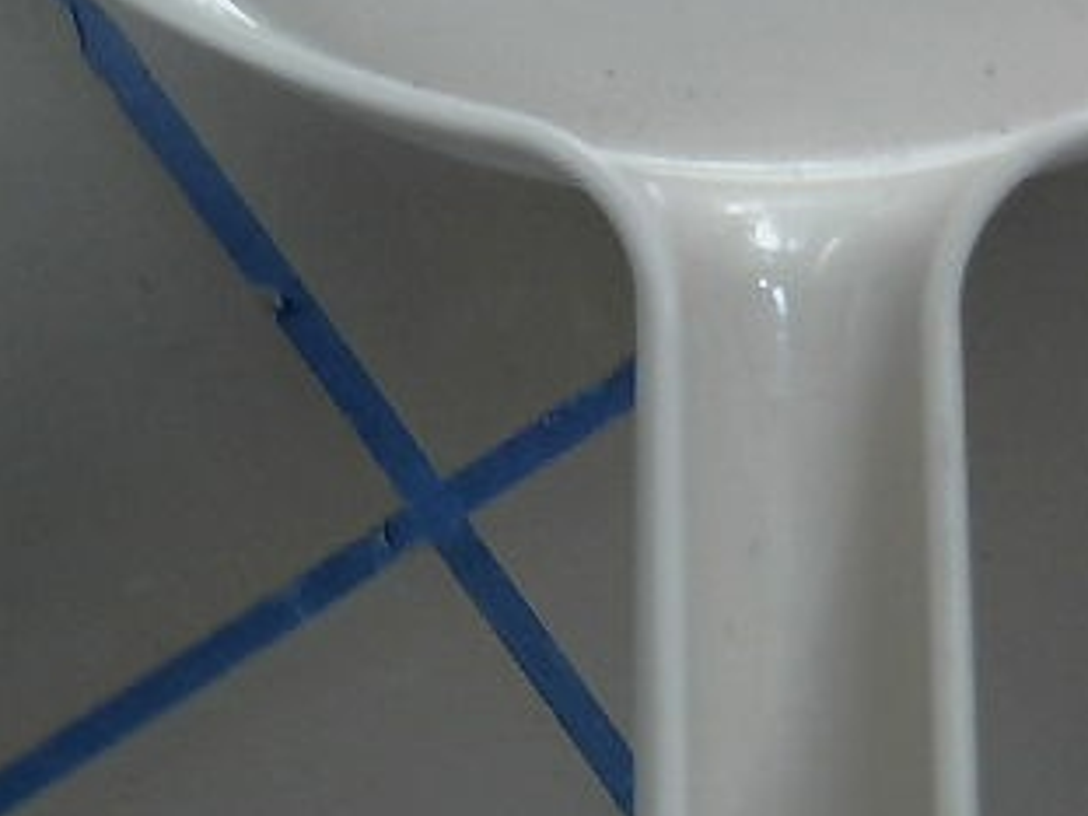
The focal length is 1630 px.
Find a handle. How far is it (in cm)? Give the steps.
Position in the image: (809, 712)
Opposite edges: (641, 785), (973, 777)
Size in the image = √((973 − 641)² + (785 − 777)²) = 332 px
Actual size ≈ 2.9 cm
Depth = focal length × actual size ÷ size in the image = 1630 × 2.9 ÷ 332 = 14.2 cm
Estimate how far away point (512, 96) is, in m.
0.213
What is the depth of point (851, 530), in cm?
15.6
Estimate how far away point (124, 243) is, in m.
0.341
